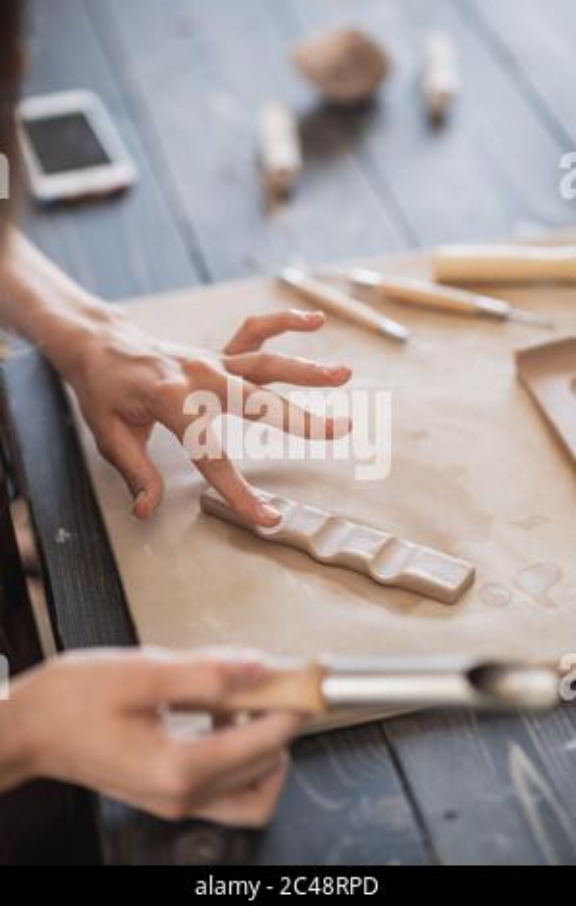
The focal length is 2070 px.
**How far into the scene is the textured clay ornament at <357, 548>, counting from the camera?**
It's roughly 108.0 cm from the lens.

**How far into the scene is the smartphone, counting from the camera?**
It's roughly 146.2 cm from the lens.

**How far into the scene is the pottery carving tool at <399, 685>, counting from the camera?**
It's roughly 92.8 cm from the lens.

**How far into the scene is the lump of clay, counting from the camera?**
It's roughly 151.1 cm from the lens.

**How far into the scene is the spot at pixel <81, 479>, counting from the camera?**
It's roughly 117.0 cm from the lens.

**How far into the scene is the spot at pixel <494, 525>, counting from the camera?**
It's roughly 110.2 cm from the lens.

